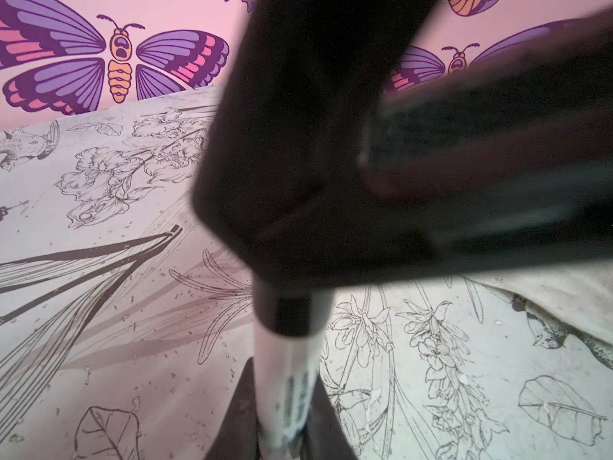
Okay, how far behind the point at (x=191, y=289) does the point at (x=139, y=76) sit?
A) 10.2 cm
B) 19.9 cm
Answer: B
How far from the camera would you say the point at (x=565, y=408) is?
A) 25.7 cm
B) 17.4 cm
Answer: B
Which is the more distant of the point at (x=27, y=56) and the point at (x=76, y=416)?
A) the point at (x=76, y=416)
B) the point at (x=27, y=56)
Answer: B
